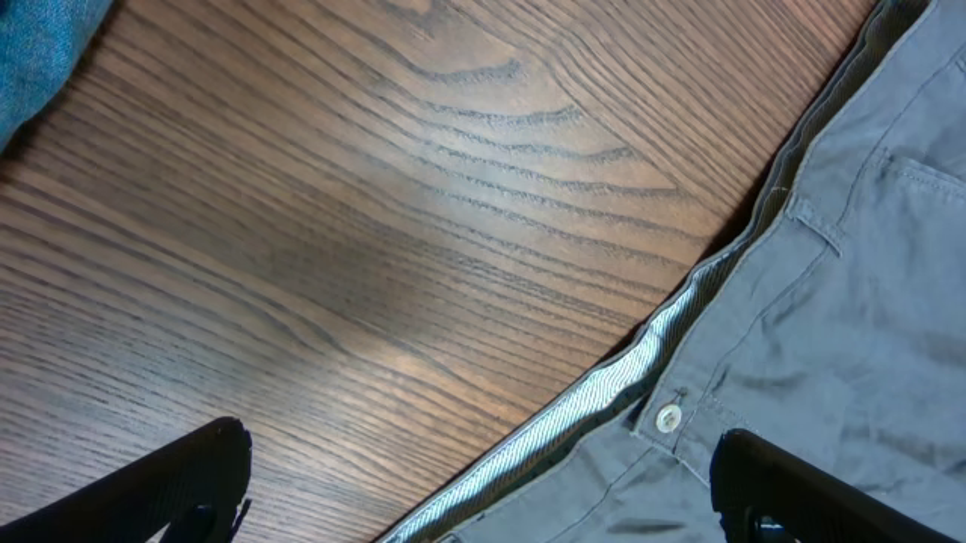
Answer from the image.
Suppose the picture is rotated 270 degrees clockwise. Is the blue denim located at 49,27 then in the top or bottom half? -> bottom
To tow the grey shorts located at 800,347 closer to the centre of the photo, which side of it should the rope be tied to, left or right? -> left
